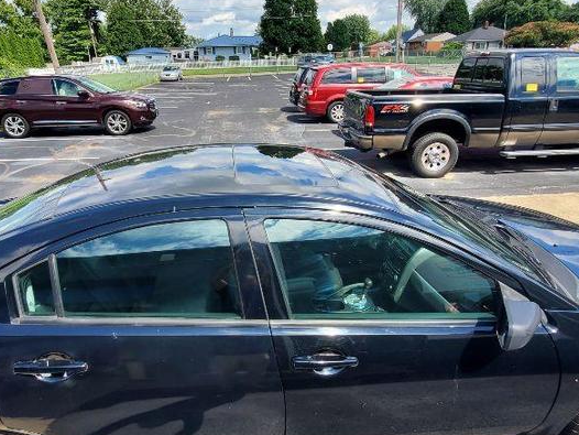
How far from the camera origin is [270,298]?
1.73 meters

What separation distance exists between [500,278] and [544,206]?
15.3 ft

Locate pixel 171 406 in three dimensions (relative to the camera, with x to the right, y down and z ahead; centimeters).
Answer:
(-46, 73, 171)

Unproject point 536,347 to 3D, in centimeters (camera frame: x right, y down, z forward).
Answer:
(100, 52, 187)

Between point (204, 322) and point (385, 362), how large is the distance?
729 mm

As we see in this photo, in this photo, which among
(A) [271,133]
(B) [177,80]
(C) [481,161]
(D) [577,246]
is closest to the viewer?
(D) [577,246]

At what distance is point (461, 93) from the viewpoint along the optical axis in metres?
7.94

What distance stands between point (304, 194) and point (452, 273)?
2.48ft

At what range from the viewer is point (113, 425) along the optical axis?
1704 mm

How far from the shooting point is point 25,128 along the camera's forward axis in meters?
11.9

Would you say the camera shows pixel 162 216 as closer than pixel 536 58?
Yes

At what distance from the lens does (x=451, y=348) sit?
1806 millimetres

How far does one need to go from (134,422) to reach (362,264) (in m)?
1.16

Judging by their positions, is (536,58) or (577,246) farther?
(536,58)

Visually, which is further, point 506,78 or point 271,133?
point 271,133

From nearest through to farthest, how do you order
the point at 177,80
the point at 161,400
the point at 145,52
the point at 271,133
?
the point at 161,400
the point at 271,133
the point at 177,80
the point at 145,52

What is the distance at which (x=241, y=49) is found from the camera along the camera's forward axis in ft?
247

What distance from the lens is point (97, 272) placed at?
5.61 feet

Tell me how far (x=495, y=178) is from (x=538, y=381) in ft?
19.7

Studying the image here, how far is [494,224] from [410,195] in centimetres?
71

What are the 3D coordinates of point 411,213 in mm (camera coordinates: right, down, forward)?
(530, -22, 1994)

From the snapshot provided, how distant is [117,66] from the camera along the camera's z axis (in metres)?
45.8

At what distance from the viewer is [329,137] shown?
1123 cm
